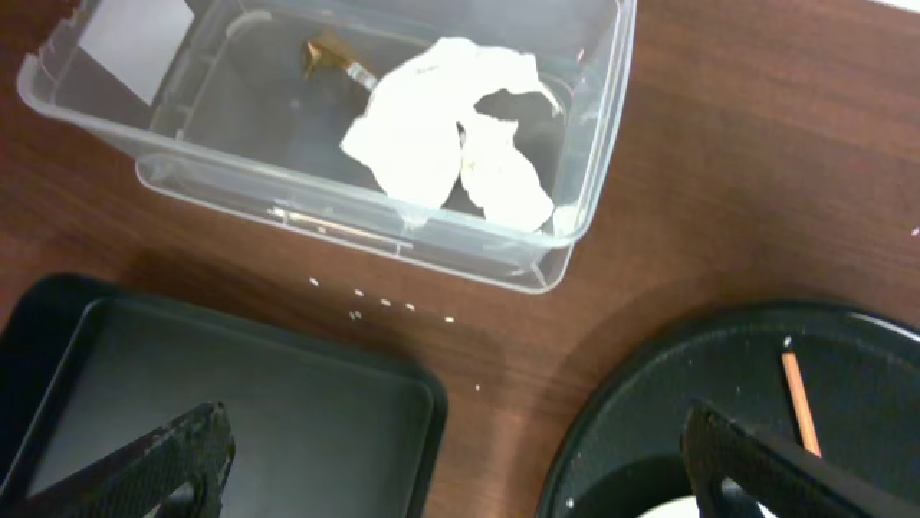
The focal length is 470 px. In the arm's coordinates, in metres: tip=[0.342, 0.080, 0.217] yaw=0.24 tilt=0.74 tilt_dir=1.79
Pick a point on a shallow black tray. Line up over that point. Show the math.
Shallow black tray: at (117, 357)
Spot straight below the gripper: (452, 404)
Error right in the picture ≈ -0.229 m
Error up in the picture ≈ 0.028 m
Picture right, in the arm's axes = (cos(yaw), sin(yaw)) = (cos(0.24), sin(0.24)) = (0.971, 0.238)
Picture up, in the arm's axes = (-sin(yaw), cos(yaw)) = (-0.238, 0.971)
Move = error right * picture right + error up * picture up = -0.229 * (0.971, 0.238) + 0.028 * (-0.238, 0.971) = (-0.229, -0.027) m
Goal = tip + move = (0.342, 0.080) + (-0.229, -0.027) = (0.113, 0.053) m
Distance to move = sqrt((-0.229)^2 + (-0.027)^2) = 0.231 m
Already lined up (within 0.02 m)? 0.231 >= 0.02, so no
